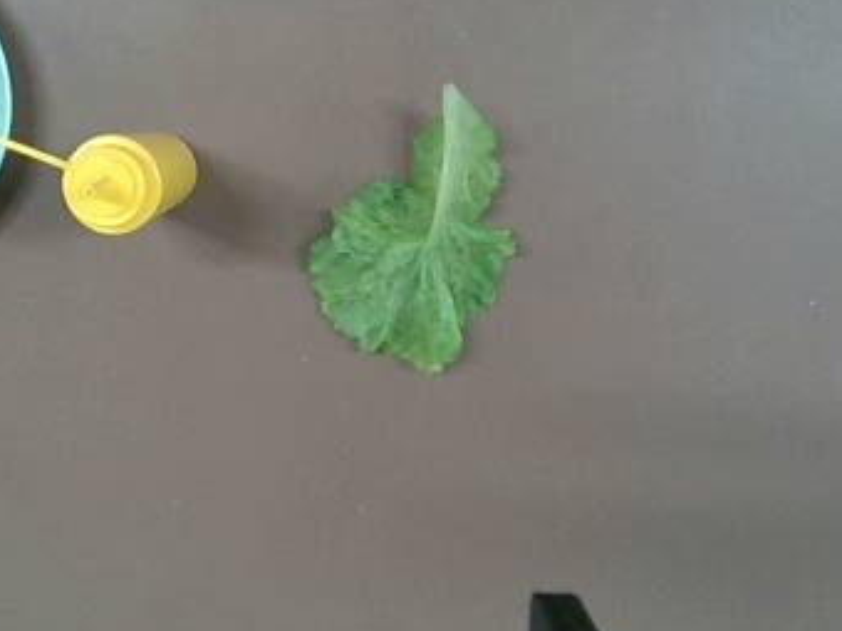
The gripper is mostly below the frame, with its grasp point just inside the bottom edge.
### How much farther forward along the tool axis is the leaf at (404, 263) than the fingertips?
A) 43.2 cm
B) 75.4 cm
A) 43.2 cm

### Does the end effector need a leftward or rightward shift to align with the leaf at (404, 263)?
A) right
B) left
A) right

